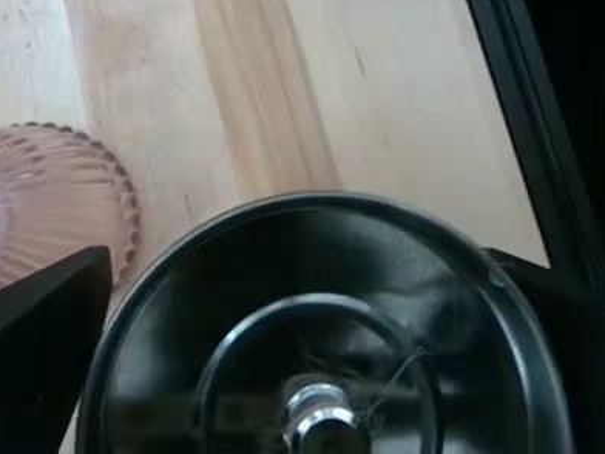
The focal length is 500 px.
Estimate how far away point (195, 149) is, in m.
0.17
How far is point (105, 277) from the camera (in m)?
0.10
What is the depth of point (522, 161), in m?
0.17
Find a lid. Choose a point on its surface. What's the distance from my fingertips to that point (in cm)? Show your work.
Where the fingertips would meet: pixel (294, 268), depth ≈ 11.0 cm
Lid: pixel (324, 329), depth ≈ 8.0 cm
Forward = object depth − fingertip depth = 8.0 − 11.0 = -3.0 cm
Right of the fingertips ≈ 0.2 cm
Down from the fingertips ≈ 0.5 cm
Total distance = √(forward² + right² + down²) = √((-3.0)² + 0.2² + 0.5²) = 3.0 cm
